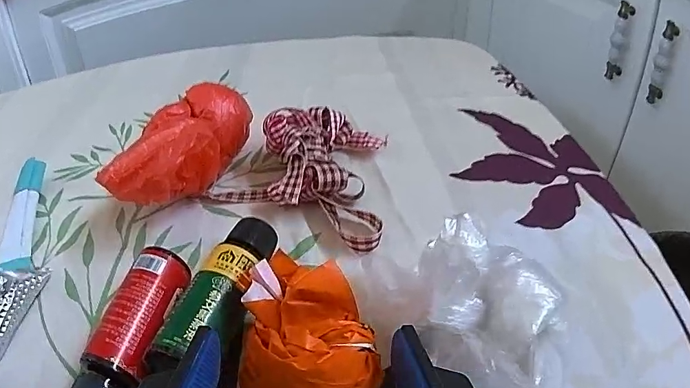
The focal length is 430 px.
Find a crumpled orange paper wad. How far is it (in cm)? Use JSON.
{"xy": [306, 359], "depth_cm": 10.4}
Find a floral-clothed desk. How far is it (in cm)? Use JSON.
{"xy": [649, 384], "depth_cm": 11.6}
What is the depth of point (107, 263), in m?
0.18
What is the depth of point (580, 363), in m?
0.13
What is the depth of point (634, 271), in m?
0.16
